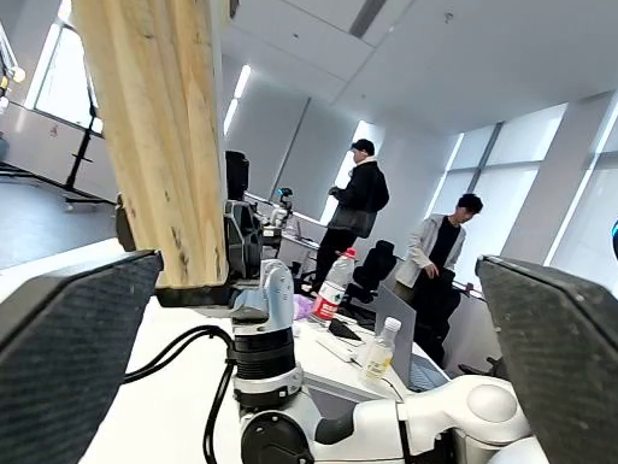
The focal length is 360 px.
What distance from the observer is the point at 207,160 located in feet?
0.652

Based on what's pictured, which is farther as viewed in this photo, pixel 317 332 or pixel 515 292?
pixel 317 332

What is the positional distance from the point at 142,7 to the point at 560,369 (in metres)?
0.190

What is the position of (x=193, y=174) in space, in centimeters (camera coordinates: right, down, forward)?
(-6.1, -3.0, 19.8)

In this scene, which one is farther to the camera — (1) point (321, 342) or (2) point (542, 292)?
(1) point (321, 342)

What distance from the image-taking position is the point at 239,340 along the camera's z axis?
0.370 m

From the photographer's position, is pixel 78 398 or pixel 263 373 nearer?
pixel 78 398

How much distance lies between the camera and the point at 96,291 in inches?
2.86

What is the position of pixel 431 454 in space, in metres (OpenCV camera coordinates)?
(0.115, 0.209, 0.330)

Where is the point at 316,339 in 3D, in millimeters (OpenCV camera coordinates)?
(22, 328, 1099)

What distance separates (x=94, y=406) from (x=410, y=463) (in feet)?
1.146

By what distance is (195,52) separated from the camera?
0.177 metres

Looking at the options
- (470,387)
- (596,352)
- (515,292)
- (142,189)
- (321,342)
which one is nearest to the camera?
(596,352)

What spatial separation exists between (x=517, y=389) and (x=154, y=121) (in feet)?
0.593

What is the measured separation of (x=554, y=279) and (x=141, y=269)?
0.089 m

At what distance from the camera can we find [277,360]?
0.372m

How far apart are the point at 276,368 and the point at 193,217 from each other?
0.734 feet

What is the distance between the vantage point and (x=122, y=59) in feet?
0.546

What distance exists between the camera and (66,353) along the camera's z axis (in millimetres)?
63

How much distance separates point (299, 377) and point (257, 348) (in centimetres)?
5.9

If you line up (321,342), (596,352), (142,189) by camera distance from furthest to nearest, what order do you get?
(321,342) > (142,189) > (596,352)

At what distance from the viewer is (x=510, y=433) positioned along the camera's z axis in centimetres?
29.6

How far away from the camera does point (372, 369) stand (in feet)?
3.089
